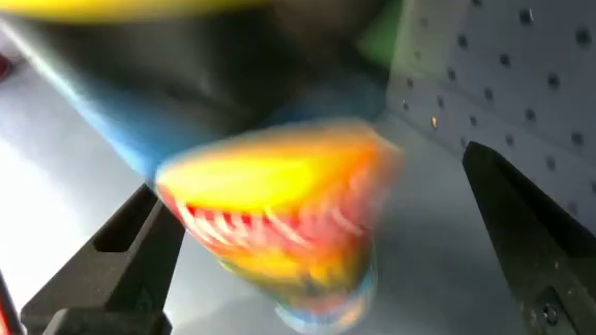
Which is nearer to the camera, would you say: the spot at pixel column 397, row 312 or the spot at pixel column 450, row 194?
A) the spot at pixel column 450, row 194 B) the spot at pixel column 397, row 312
B)
Can you see whether the spot at pixel column 536, row 255 or the spot at pixel column 100, row 214 is farther from the camera?
A) the spot at pixel column 100, row 214 B) the spot at pixel column 536, row 255
A)
Distance from the spot at pixel column 536, row 255 to the spot at pixel column 391, row 172?
A) 6.7 inches B) 3.5 inches
A)
Is the spot at pixel column 391, row 172 or is the spot at pixel column 394, row 296 the farther one from the camera?
A) the spot at pixel column 391, row 172 B) the spot at pixel column 394, row 296
A)
The spot at pixel column 403, row 184 — depth?
A) 4.7 inches B) 39.7 inches C) 9.5 inches D) 19.5 inches
C)
